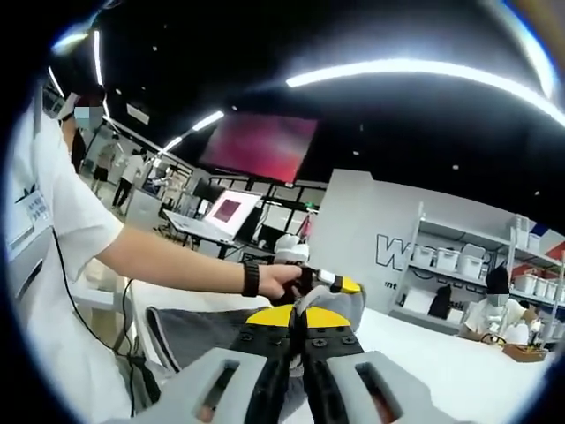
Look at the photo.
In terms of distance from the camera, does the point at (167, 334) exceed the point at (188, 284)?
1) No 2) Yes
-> 1
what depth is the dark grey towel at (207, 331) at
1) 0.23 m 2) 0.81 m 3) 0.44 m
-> 1
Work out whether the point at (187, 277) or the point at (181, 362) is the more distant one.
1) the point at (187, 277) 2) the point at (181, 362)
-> 1
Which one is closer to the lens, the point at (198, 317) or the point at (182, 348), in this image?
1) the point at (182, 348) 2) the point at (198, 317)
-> 1
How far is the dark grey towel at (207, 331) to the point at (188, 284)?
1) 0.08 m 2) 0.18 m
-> 1
